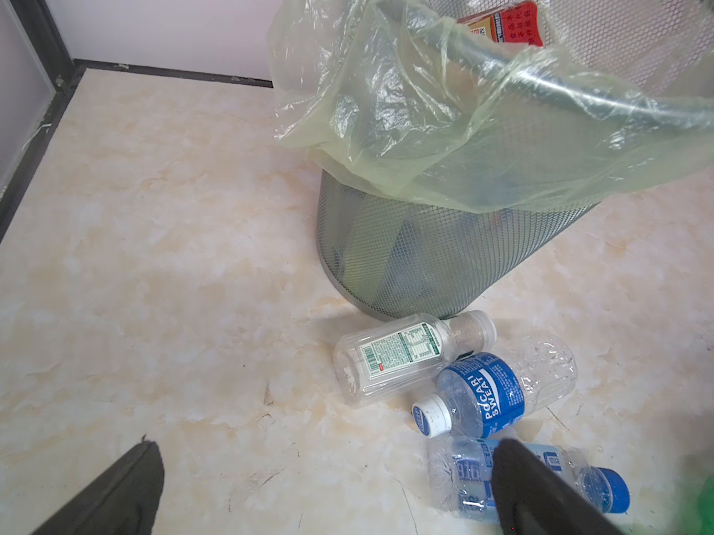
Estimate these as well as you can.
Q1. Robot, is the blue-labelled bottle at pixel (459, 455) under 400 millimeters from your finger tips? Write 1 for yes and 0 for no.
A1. 1

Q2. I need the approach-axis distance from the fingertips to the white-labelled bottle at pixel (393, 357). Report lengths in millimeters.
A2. 180 millimeters

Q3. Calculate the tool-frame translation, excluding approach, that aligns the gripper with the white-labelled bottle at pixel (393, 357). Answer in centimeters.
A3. right: 6.4 centimeters / down: 12.0 centimeters

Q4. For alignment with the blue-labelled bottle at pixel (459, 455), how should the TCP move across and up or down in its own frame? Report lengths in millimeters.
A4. right: 113 millimeters / down: 171 millimeters

